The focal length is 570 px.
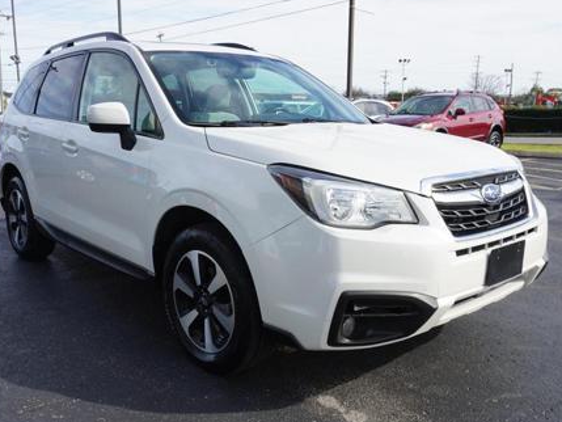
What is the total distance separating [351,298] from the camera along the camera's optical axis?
244 cm

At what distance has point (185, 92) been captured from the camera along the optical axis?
11.2 feet

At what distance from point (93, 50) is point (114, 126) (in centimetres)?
117

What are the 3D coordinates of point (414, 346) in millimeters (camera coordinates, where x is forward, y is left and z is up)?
(3498, -805, -820)

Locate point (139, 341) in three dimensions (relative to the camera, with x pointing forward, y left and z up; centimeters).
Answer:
(353, 88, -81)

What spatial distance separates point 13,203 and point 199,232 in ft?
10.5

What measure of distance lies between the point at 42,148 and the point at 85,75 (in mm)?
744

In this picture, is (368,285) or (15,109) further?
(15,109)

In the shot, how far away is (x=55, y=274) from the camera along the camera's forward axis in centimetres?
490

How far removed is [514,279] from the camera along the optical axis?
2.98 meters

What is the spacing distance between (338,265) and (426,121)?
38.3ft

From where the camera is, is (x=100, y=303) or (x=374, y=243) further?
(x=100, y=303)

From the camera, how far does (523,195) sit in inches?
126

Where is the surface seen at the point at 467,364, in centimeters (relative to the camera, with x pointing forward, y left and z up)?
(328, -105, -87)

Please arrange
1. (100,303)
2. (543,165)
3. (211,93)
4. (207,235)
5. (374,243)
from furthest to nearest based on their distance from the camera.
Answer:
(543,165) → (100,303) → (211,93) → (207,235) → (374,243)

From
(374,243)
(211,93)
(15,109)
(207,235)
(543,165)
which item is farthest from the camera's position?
(543,165)

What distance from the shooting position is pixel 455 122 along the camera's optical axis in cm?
1427

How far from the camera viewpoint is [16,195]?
5.25m

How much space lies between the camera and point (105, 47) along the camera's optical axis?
3.95m

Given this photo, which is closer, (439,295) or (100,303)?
(439,295)

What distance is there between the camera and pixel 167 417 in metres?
2.68

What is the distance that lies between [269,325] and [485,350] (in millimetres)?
1546

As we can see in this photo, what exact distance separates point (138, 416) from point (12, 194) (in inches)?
135
